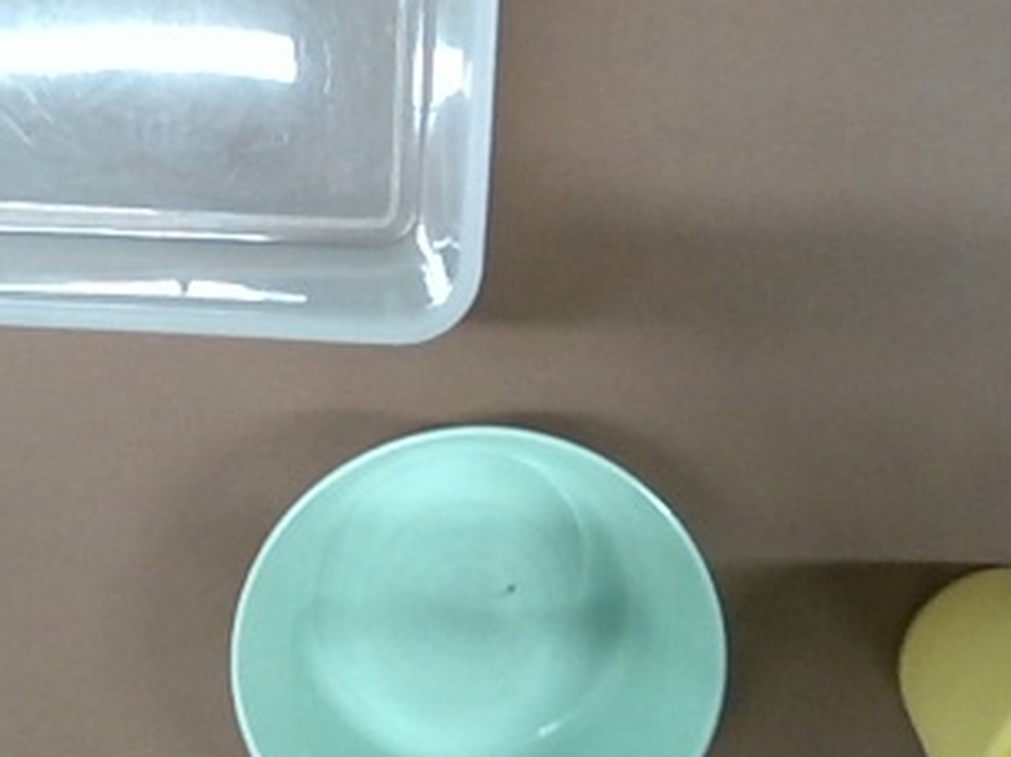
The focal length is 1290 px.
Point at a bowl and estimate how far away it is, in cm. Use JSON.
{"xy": [484, 659], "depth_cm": 35.4}
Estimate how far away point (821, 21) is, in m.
0.327
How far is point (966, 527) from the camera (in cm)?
34.8
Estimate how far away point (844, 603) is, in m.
0.353
